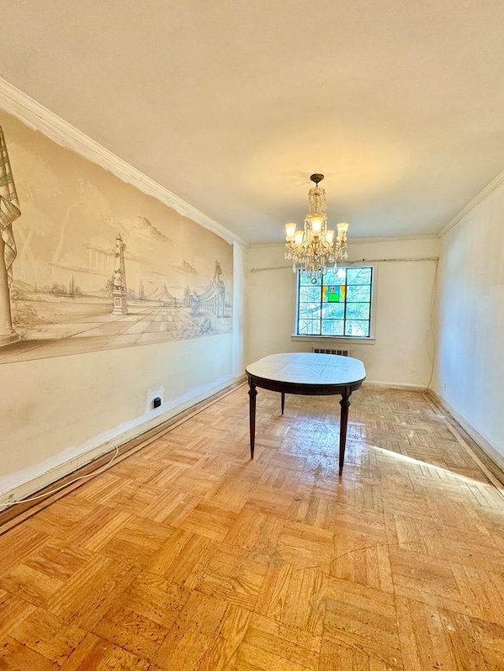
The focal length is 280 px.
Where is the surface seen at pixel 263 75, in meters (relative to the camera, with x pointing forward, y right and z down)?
(1.47, 0.07, -1.39)

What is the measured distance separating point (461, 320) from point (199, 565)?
11.7ft

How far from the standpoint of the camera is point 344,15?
1166 millimetres

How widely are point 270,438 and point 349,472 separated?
0.81m

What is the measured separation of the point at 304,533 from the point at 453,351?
313 cm

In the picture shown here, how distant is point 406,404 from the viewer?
373cm

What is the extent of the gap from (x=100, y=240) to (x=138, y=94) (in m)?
1.08

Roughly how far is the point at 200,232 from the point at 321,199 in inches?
68.8

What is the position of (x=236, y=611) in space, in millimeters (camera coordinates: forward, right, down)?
(1136, -62, 1117)

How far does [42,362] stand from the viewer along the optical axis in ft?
6.29

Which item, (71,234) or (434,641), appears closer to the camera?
(434,641)

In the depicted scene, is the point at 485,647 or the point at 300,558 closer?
the point at 485,647

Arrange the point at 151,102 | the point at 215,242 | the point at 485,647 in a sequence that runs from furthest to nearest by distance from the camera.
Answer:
the point at 215,242 > the point at 151,102 > the point at 485,647

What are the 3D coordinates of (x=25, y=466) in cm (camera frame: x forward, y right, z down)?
(183, -145, 84)

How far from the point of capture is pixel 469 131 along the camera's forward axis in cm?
186

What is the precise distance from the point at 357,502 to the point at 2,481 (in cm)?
219

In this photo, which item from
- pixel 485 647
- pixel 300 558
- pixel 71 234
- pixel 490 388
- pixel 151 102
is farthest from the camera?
pixel 490 388

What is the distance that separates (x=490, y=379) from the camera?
8.13 feet

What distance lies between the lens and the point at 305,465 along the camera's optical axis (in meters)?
2.24

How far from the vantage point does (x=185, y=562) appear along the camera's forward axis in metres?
1.36

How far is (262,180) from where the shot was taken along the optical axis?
2671 mm

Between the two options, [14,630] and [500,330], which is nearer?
[14,630]

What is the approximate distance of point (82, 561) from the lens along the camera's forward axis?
4.51 ft
